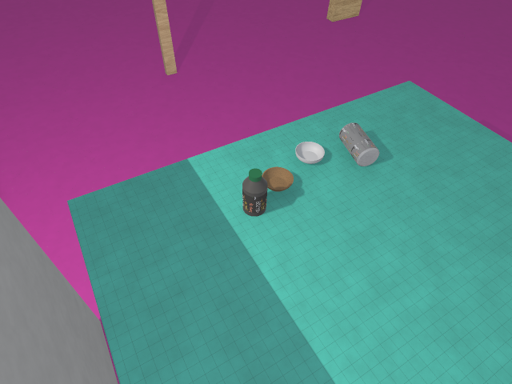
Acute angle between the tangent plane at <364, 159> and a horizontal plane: 89°
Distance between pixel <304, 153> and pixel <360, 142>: 156 millimetres
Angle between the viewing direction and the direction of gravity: 42°
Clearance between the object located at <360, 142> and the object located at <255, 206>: 283 millimetres
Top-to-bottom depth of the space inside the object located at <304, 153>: 23 millimetres
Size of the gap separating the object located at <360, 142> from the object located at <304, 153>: 67 millimetres
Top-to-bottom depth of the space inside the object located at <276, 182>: 21 millimetres
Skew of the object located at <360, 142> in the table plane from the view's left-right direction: 74°
